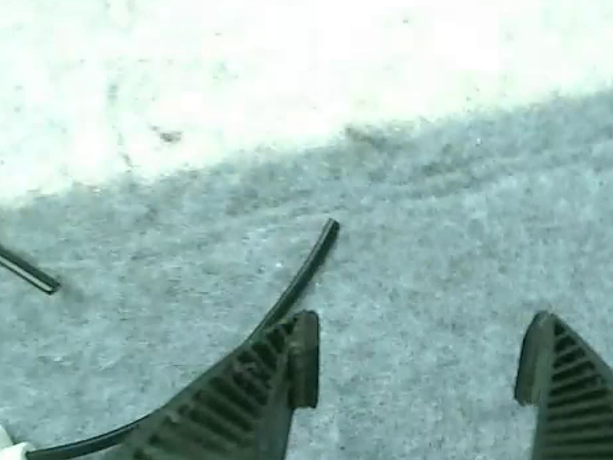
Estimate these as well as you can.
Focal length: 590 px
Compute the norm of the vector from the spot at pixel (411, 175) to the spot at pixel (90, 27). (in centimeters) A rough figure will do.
Best guess: 11 cm.
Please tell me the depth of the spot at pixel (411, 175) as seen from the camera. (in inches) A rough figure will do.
7 in or so.
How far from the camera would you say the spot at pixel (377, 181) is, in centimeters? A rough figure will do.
18 cm.
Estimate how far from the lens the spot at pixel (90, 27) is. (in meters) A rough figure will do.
Its depth is about 0.19 m.
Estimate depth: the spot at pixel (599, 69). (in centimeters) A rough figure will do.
It's about 17 cm away.
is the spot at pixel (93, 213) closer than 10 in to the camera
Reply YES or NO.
YES.
